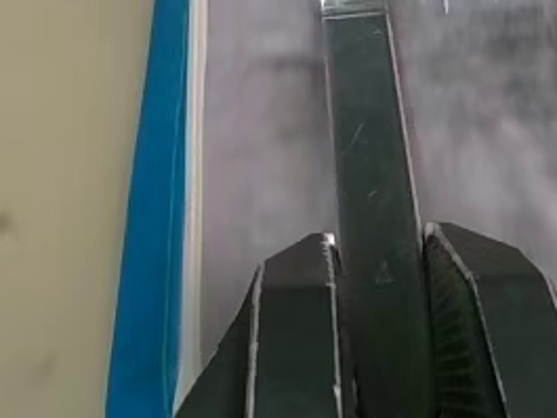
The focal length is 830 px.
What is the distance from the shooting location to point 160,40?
0.408ft

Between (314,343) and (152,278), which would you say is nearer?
(314,343)

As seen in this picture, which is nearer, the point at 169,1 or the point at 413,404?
the point at 413,404

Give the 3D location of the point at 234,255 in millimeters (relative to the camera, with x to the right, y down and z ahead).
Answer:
(-6, 6, 105)

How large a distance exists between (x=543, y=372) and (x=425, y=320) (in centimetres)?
3.1

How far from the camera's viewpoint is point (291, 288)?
8.4cm

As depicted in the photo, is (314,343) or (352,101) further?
(352,101)

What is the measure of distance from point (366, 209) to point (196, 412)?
0.148 feet

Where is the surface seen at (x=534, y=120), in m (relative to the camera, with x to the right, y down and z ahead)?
(0.035, -0.012, 0.112)

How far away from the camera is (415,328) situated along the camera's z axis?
96 mm

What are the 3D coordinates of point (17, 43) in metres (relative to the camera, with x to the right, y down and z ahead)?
(-0.040, -0.026, 0.127)

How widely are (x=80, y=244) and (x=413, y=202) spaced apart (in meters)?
0.045

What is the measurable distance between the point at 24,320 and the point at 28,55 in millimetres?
42

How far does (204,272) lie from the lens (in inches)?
4.14

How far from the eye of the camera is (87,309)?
0.108 metres

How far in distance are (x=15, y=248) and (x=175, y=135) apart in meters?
0.027

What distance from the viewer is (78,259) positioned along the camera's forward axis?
11.2cm

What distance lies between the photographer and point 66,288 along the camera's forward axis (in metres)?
0.110

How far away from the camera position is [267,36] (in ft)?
0.388

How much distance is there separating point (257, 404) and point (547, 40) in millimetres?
77

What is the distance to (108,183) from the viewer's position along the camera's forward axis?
0.381 ft
